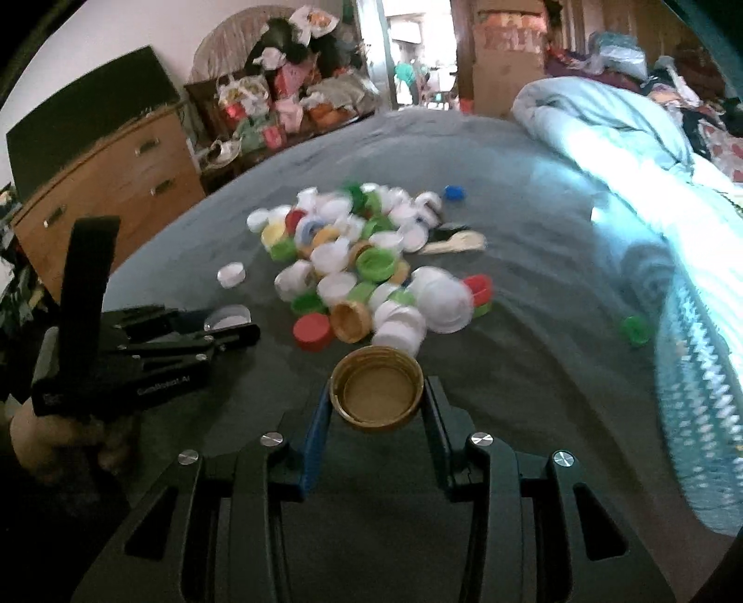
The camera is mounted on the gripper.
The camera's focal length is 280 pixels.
**Question:** Knock the wooden dresser into the red cap located at (313, 331): which way does the red cap located at (313, 331) go on camera, left or right? Answer in JSON.
**Answer:** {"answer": "right"}

**Question:** Would moving the wooden dresser rightward in the camera view bring it horizontally closer to the red cap located at (313, 331)? Answer in JSON.
**Answer:** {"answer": "yes"}

**Question:** If a grayscale depth render shows close things white and distant things black, which would be blacker, the white cap located at (334, 287) or the wooden dresser? Answer in JSON.
**Answer:** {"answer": "the wooden dresser"}

**Question:** To bring the camera into contact with one of the wooden dresser or the red cap located at (313, 331), which needs less travel? Answer in JSON.
**Answer:** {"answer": "the red cap"}

